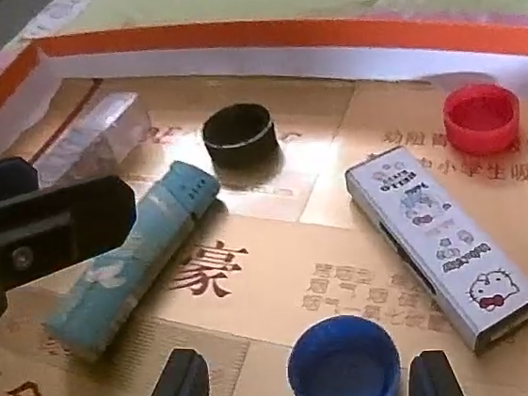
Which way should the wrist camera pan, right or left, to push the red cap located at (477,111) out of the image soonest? left
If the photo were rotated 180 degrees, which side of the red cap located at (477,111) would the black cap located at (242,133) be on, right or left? right
